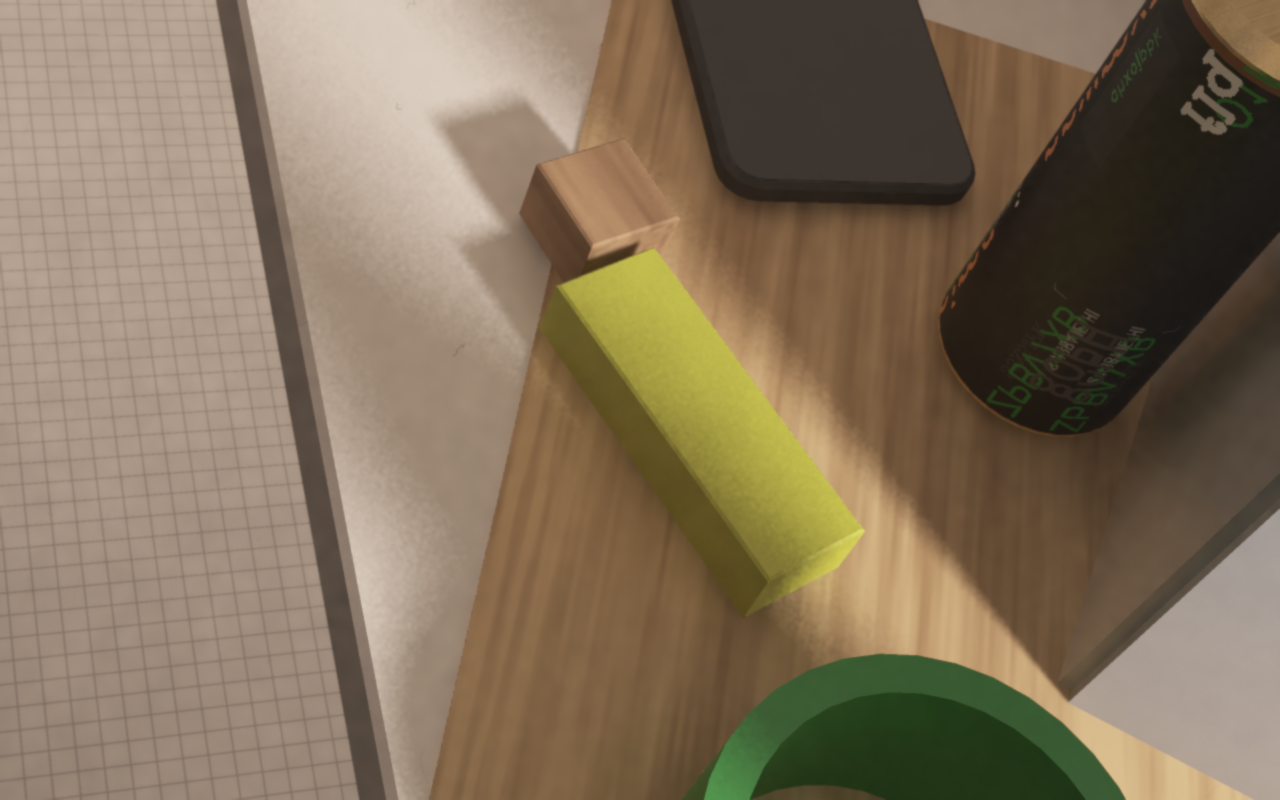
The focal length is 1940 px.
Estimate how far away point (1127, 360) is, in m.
0.451
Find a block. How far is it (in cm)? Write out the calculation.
Position in the image: (699, 430)
Edge pixels: (591, 272), (808, 581)
Size in pixels = sqrt((808 - 591)^2 + (581 - 272)^2) = 378 px
Physical size: about 8.7 cm
Distance from the camera = focal length * physical size / size in pixels = 1940 * 8.7 / 378 = 44.7 cm
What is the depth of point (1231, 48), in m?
0.378
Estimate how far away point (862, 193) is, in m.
0.503
